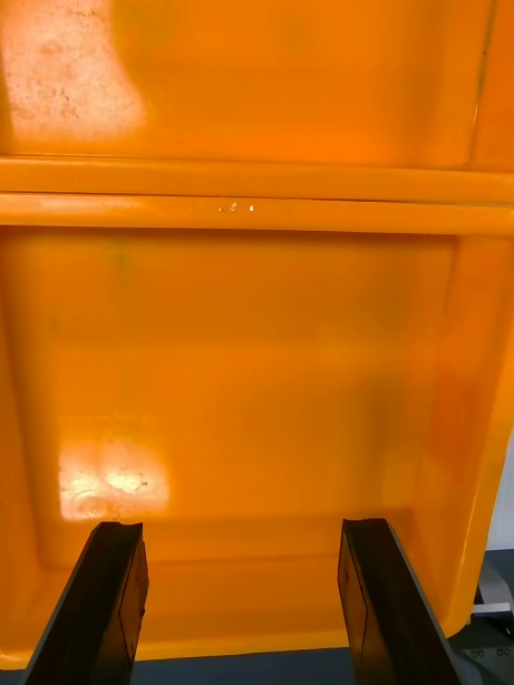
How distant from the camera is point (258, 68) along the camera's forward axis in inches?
9.76

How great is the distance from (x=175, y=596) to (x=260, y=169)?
307mm

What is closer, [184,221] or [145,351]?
[184,221]

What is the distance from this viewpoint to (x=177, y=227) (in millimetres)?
213

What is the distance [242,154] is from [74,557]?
1.073 ft

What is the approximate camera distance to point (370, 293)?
0.300 metres

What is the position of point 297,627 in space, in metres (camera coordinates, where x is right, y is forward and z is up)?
(0.028, 0.314, -0.202)

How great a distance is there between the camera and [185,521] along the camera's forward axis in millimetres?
346

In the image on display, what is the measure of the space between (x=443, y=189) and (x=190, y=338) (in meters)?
0.176

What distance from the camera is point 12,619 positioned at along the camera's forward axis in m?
0.306

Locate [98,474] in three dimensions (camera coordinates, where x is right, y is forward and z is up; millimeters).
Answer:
(-118, 324, -98)

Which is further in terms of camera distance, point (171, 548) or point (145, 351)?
point (171, 548)

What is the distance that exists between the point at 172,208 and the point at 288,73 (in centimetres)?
11.8

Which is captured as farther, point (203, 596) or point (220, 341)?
point (203, 596)

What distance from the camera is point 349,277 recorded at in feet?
0.964

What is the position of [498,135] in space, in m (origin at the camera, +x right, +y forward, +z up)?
(0.141, 0.252, 0.121)

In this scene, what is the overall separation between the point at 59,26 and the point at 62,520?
33.0 cm

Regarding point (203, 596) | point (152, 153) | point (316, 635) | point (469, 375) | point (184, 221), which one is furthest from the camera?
point (203, 596)

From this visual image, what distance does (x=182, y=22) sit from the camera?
0.775 feet

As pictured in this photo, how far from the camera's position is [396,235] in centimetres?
28.8

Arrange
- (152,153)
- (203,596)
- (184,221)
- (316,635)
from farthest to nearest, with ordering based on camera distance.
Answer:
1. (203,596)
2. (316,635)
3. (152,153)
4. (184,221)

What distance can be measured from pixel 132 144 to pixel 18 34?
80 mm

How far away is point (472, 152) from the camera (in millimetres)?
274
